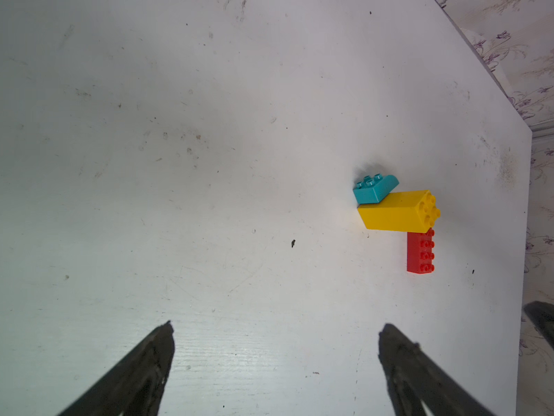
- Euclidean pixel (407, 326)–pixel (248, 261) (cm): 28
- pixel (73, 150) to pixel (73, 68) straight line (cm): 6
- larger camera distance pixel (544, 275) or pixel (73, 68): pixel (544, 275)
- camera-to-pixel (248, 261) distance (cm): 23
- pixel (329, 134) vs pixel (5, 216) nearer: pixel (5, 216)
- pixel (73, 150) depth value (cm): 17
